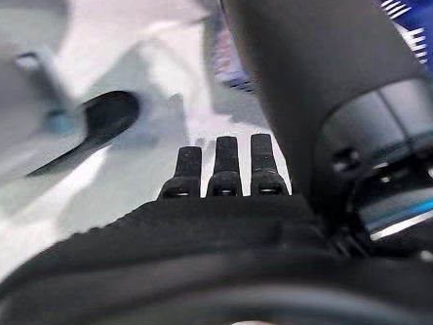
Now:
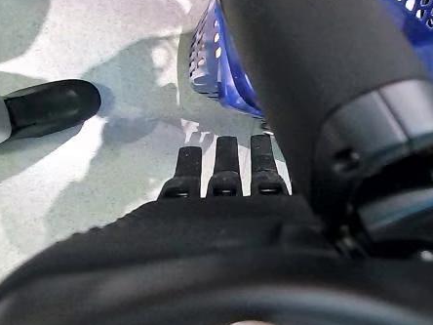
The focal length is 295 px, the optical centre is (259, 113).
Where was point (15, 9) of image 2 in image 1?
[53, 36]
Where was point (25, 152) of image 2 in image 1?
[86, 162]
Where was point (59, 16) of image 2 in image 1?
[91, 36]
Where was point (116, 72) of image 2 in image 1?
[150, 79]
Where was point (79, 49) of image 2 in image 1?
[114, 63]
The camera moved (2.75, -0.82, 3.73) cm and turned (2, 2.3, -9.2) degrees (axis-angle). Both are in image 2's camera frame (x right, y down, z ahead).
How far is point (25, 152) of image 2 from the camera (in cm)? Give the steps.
Match in image 1: (86, 162)
Lens distortion: small
Corrected for the turn = (86, 162) rotated by (-2, -2.3, 9.2) degrees = (62, 144)
Disparity in x = 62 - 25 = 37 px
Pixels from centre = 62 - 259 = -197 px
Depth = (focal length * move right - pixels from centre * move ahead) / disparity = (295 * 2.75 - (-197) * 3.73) / 37 = (811.25 - (-734.81)) / 37 = 1546.06 / 37 = 41.8 cm
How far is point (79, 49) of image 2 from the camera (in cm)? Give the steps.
Match in image 1: (114, 63)
Lens distortion: small
Corrected for the turn = (114, 63) rotated by (-2, -2.3, 9.2) degrees = (109, 49)
Disparity in x = 109 - 79 = 30 px
Pixels from centre = 109 - 259 = -150 px
Depth = (focal length * move right - pixels from centre * move ahead) / disparity = (295 * 2.75 - (-150) * 3.73) / 30 = (811.25 - (-559.5)) / 30 = 1370.75 / 30 = 45.7 cm
